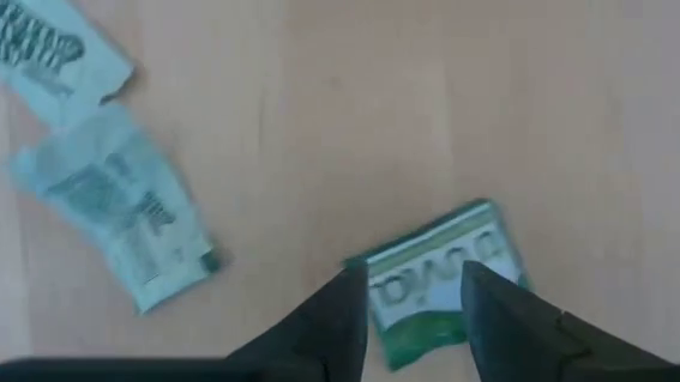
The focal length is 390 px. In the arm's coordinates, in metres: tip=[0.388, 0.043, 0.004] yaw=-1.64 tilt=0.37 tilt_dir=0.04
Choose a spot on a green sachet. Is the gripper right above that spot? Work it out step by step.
Green sachet: at (415, 264)
Going straight down, the gripper lands at: (408, 273)
Offset right in the image ≈ 0.002 m
Offset up in the image ≈ 0.002 m
Image right, in the arm's axes = (cos(yaw), sin(yaw)) = (cos(-1.64), sin(-1.64)) = (-0.069, -0.998)
Image up, in the arm's axes = (-sin(yaw), cos(yaw)) = (0.998, -0.069)
Move = offset right × image right + offset up × image up = 0.002 × (-0.069, -0.998) + 0.002 × (0.998, -0.069) = (0.002, -0.002) m
Goal = tip + move = (0.388, 0.043) + (0.002, -0.002) = (0.390, 0.041) m
Length of the move = √(0.002² + (-0.002)²) = 0.003 m
Lined up (within 0.02 m)? 0.003 < 0.02, so yes
